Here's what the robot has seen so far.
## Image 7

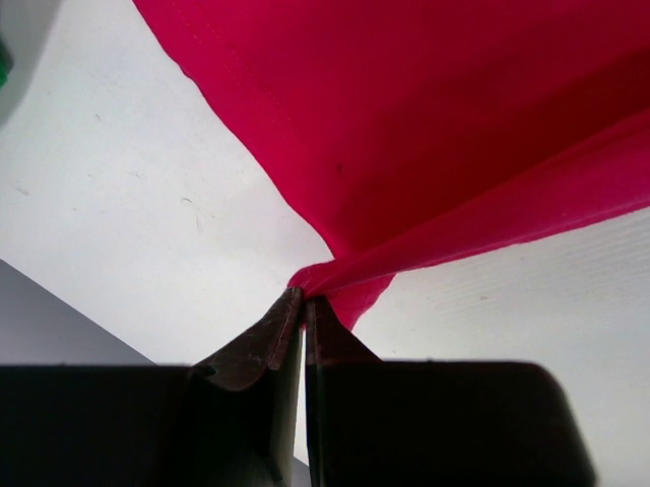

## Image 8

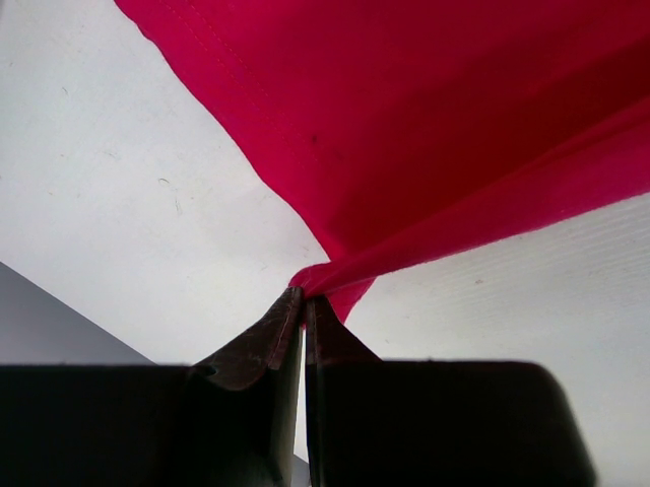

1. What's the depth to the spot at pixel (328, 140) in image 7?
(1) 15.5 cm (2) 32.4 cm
1
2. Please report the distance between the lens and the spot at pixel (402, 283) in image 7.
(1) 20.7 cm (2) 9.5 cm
1
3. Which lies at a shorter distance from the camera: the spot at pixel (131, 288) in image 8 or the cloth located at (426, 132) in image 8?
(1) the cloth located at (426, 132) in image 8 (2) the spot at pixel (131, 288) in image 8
1
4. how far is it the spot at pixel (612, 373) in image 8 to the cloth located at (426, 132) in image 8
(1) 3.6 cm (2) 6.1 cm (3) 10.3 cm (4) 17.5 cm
4
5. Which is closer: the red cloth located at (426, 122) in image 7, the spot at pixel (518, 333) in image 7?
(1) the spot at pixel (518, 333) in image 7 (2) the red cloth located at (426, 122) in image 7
2
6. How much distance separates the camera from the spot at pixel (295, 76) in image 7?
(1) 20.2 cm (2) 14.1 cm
2
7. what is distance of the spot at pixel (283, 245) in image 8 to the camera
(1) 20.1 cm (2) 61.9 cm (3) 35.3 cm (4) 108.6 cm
1
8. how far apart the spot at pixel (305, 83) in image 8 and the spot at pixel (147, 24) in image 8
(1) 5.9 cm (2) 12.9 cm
1
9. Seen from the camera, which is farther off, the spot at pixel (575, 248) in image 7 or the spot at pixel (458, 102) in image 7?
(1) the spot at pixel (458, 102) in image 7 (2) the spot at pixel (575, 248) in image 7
2
